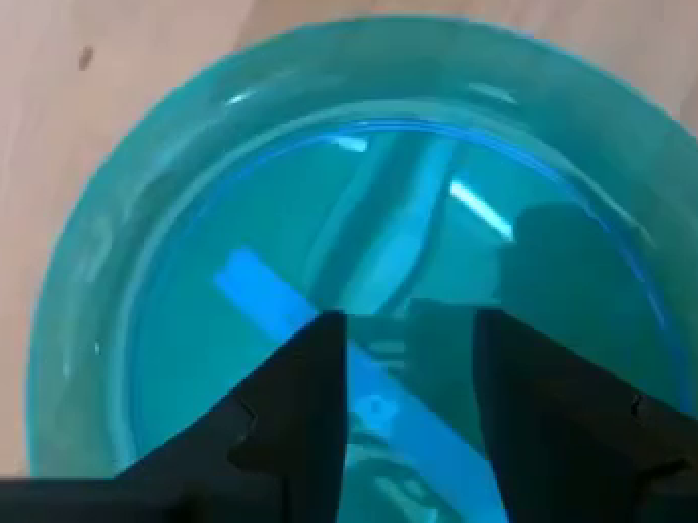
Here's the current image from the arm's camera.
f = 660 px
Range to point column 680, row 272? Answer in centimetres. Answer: about 13 centimetres
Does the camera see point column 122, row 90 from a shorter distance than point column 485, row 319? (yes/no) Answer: no
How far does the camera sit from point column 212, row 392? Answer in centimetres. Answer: about 15 centimetres
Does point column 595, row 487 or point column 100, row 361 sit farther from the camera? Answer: point column 100, row 361
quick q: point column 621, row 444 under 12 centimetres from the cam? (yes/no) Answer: yes
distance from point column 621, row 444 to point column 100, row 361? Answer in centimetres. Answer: about 13 centimetres
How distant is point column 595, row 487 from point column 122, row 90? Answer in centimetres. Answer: about 15 centimetres
